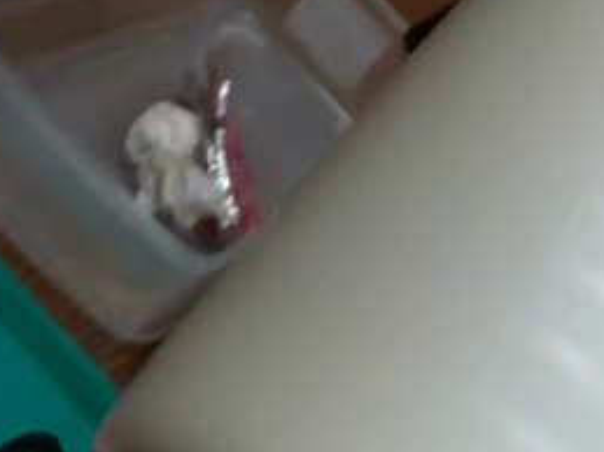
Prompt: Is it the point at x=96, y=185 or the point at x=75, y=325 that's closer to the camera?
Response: The point at x=96, y=185

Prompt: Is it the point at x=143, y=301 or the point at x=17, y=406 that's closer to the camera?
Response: The point at x=17, y=406

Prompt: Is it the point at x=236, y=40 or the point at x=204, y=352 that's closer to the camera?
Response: The point at x=204, y=352

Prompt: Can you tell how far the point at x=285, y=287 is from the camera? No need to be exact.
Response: 3 in

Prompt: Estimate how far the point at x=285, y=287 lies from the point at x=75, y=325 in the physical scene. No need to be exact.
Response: 15 in

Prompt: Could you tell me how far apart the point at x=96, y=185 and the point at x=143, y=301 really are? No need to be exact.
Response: 4 in

